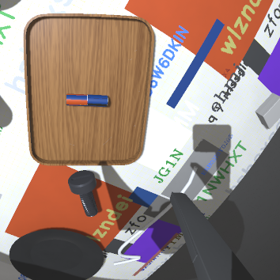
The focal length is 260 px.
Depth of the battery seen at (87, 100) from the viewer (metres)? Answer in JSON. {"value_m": 0.30}
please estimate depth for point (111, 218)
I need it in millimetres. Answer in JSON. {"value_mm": 414}
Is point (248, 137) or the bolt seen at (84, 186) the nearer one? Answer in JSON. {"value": "bolt seen at (84, 186)"}
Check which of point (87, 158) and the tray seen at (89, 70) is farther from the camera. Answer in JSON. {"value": "point (87, 158)"}
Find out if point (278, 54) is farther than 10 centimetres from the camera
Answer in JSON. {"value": true}
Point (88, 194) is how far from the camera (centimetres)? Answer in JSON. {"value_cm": 35}
